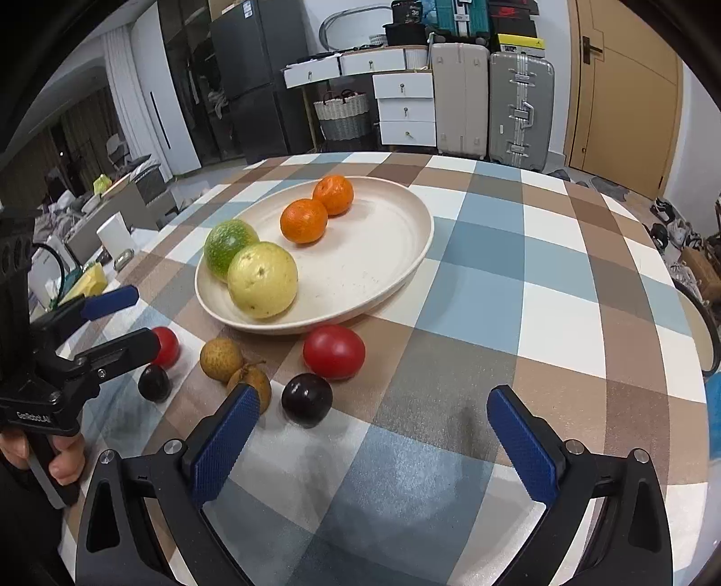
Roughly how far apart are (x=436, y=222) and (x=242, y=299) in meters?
0.185

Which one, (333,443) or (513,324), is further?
(513,324)

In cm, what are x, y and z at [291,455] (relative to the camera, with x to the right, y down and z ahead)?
(-4.4, 7.7, 12.9)

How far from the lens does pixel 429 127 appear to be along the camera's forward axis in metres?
1.421

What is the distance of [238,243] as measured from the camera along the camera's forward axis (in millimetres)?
189

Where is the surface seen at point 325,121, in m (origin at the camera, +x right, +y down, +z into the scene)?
(-0.338, -1.341, 1.593)

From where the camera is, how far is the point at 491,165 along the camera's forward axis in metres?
0.341

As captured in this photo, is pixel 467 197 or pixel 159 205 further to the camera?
pixel 159 205

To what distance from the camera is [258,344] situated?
18.0 centimetres

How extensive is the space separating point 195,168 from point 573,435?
369.6 centimetres

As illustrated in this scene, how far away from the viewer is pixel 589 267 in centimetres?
19.1

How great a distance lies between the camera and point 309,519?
10.6 cm

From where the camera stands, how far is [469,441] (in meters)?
0.124

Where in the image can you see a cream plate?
(405,271)

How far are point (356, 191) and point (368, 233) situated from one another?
70 mm

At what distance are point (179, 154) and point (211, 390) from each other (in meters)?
3.710

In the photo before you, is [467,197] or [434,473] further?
[467,197]

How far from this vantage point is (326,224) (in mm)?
242
